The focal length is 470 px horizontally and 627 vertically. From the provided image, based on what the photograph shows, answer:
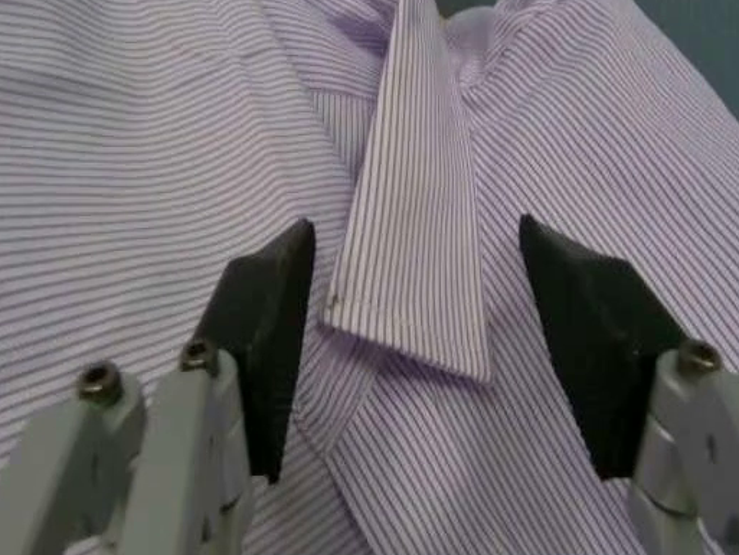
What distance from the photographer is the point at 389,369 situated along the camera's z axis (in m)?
0.157

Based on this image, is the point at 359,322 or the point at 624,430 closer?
the point at 624,430

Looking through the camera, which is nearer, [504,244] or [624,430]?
[624,430]

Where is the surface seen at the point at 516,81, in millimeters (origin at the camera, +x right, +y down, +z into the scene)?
(63, -62, 196)

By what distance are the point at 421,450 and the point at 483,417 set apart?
24 millimetres

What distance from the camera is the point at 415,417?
155mm

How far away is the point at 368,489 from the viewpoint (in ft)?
0.487

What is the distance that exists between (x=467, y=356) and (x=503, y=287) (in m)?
0.026

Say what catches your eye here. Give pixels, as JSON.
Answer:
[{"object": "screw", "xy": [98, 381]}]

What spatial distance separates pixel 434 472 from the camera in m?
0.152

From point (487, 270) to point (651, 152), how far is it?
0.221ft

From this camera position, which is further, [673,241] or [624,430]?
[673,241]

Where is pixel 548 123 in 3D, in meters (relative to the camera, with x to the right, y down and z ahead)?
(0.071, -0.046, 0.183)

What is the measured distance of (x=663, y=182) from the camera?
0.164m

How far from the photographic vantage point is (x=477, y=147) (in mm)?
194

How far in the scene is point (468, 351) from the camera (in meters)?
0.161

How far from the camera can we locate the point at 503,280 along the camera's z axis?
0.171m

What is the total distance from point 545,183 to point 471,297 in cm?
4.5
